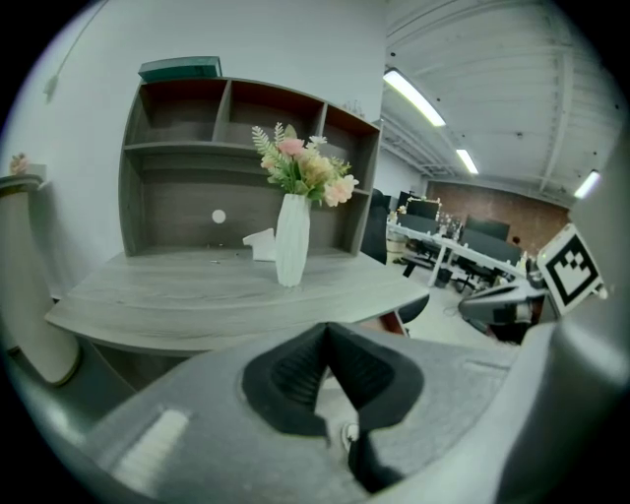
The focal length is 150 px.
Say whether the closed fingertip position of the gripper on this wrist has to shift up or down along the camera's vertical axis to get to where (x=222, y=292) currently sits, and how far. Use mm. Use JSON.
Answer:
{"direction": "down", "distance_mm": 38}

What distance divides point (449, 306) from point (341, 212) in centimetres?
203.2

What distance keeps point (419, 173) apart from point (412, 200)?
307.2 centimetres

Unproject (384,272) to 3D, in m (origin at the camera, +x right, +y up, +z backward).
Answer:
(0.236, -0.082, -0.523)

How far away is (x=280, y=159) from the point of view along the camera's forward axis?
9.24 inches

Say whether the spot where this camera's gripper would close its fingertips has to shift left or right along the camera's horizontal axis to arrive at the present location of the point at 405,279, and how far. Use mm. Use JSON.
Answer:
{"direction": "right", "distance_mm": 291}

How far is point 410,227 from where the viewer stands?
235.9 cm

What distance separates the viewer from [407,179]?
402.8cm

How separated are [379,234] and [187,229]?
3.985 ft

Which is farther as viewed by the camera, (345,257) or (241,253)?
(345,257)

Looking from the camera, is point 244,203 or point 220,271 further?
point 244,203

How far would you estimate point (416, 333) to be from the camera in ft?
3.635

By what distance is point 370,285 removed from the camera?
0.408m

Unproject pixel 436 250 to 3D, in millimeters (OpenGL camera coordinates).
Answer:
(2481, -11, -2719)

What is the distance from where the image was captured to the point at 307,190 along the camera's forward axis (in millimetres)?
272

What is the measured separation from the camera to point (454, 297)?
1.760 metres

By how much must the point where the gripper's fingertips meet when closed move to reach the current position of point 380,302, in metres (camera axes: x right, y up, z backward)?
(0.136, -0.074, -0.224)

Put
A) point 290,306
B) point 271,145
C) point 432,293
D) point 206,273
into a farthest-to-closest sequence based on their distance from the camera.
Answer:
1. point 432,293
2. point 206,273
3. point 290,306
4. point 271,145

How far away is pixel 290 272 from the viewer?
13.12 inches

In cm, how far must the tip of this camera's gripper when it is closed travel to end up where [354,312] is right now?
20.7

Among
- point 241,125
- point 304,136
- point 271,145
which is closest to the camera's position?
point 271,145

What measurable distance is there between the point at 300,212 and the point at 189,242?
0.480 meters

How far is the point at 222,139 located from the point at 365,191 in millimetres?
541

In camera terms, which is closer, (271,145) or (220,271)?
(271,145)

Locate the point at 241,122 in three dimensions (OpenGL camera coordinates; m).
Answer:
(-0.276, 0.446, -0.387)

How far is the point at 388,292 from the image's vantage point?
38.3 centimetres

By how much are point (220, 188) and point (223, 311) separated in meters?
0.437
